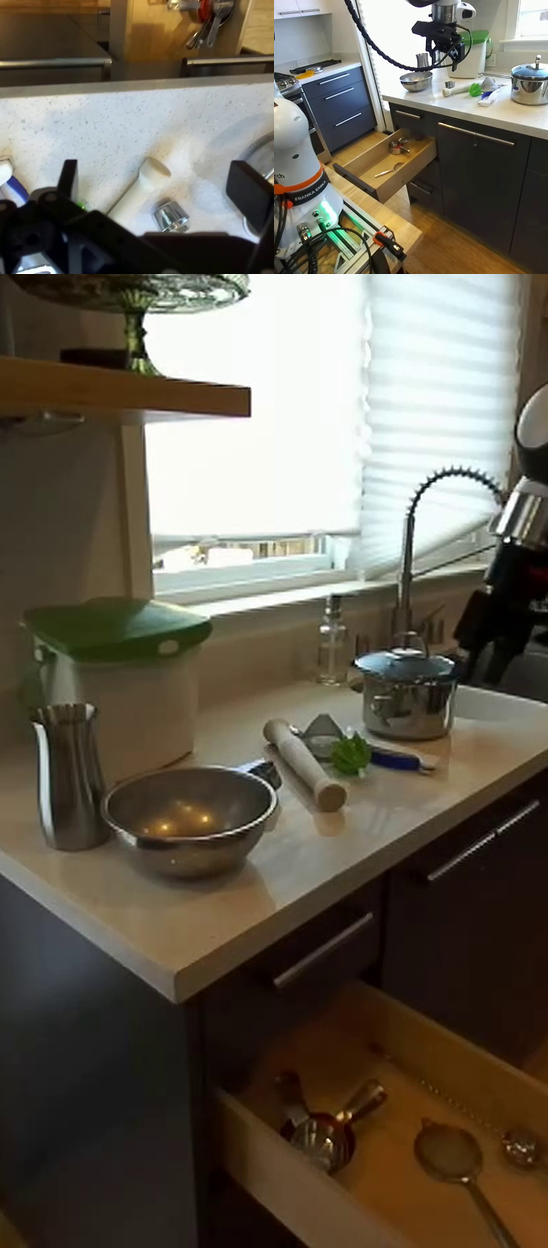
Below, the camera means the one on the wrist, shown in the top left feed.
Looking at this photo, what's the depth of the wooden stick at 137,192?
39cm.

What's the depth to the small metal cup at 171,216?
43cm.

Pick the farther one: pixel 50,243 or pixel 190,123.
Pixel 190,123.

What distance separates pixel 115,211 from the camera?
40cm.

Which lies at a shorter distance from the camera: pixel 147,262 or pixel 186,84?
Pixel 147,262.

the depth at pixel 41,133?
32cm.

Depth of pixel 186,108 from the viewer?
38cm.

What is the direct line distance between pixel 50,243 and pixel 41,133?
23cm.

